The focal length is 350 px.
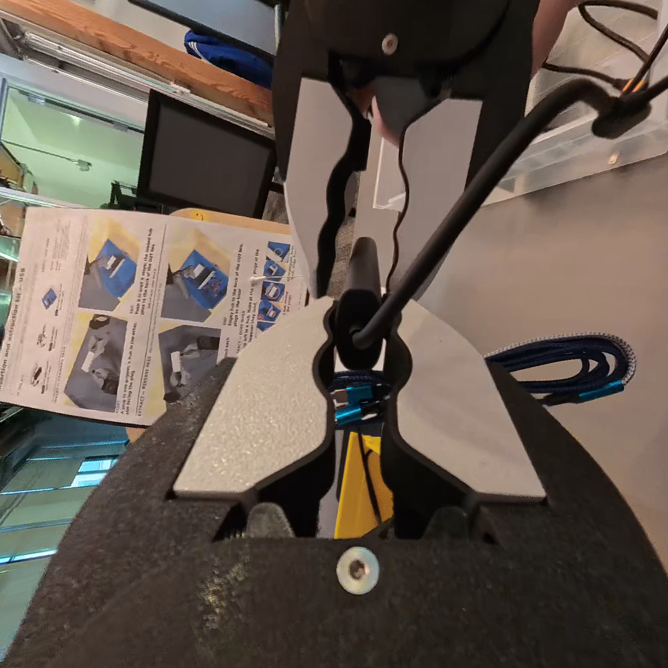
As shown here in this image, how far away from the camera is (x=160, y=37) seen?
13.437 ft

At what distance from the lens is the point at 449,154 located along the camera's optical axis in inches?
4.94

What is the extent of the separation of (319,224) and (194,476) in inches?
4.57

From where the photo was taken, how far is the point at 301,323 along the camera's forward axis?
4.31 inches

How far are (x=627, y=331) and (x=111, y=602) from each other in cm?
34.6

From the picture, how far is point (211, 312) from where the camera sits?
50.1cm

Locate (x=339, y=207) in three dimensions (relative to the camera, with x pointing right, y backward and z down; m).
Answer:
(0.003, -0.159, -0.058)

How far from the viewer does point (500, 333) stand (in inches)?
14.82

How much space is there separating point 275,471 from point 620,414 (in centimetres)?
31.5

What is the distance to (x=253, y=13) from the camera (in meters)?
0.836

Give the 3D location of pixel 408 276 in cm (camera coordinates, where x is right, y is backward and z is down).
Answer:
(2.0, -9.2, -1.5)

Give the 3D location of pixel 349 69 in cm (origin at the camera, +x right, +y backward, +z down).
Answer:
(0.6, -13.2, -10.1)

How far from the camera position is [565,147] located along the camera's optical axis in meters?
0.256

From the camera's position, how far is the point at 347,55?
127mm

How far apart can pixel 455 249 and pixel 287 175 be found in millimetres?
352

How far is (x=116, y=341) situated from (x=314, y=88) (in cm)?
46.9

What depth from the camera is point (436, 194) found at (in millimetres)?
131

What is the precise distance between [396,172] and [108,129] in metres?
4.361
